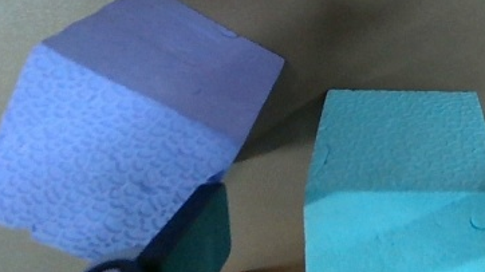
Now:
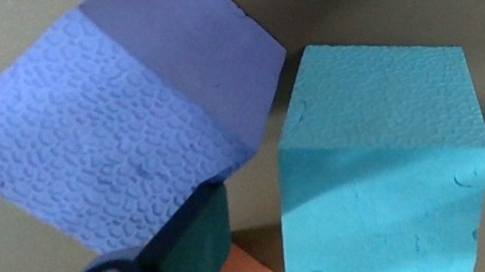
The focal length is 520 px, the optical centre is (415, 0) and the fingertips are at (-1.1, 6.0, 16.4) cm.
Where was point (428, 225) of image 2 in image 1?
[445, 267]
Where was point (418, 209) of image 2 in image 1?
[436, 252]
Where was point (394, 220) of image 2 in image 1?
[413, 262]
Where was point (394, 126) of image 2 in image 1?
[413, 170]
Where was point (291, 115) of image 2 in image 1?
[316, 159]
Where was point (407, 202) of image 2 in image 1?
[426, 245]
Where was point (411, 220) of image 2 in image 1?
[429, 262]
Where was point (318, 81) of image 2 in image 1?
[340, 125]
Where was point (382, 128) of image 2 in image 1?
[402, 171]
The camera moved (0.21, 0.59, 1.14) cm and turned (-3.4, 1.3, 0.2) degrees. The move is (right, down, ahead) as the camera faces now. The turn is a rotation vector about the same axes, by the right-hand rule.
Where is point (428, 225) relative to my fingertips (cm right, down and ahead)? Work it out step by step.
In image 1: (445, 267)
Lens distortion: small
Corrected for the turn = (445, 267) rotated by (3.4, -1.3, -0.2) degrees = (433, 229)
Parallax in x = 433 - 428 = 5 px, too small to triangulate
Depth by eye ≈ 15.0 cm
Right of the camera = (x - centre x) · depth / focal length = (428 - 415) · 15.0 / 520 = 0.4 cm
Down from the camera = (y - centre y) · depth / focal length = (225 - 0) · 15.0 / 520 = 6.5 cm
From the fingertips = (right, down, depth) - fingertips = (0.4, 6.5, 15.0) - (-1.1, 6.0, 16.4) = (1.5, 0.5, -1.4) cm
Between the fingers? yes
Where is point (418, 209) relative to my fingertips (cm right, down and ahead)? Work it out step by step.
In image 1: (436, 252)
Lens distortion: small
Corrected for the turn = (436, 252) rotated by (3.4, -1.3, -0.2) degrees = (425, 215)
Parallax in x = 425 - 418 = 7 px, too small to triangulate
Depth by eye ≈ 14.7 cm
Right of the camera = (x - centre x) · depth / focal length = (418 - 415) · 14.7 / 520 = 0.1 cm
Down from the camera = (y - centre y) · depth / focal length = (209 - 0) · 14.7 / 520 = 5.9 cm
From the fingertips = (right, down, depth) - fingertips = (0.1, 5.9, 14.7) - (-1.1, 6.0, 16.4) = (1.2, -0.1, -1.7) cm
Between the fingers? yes
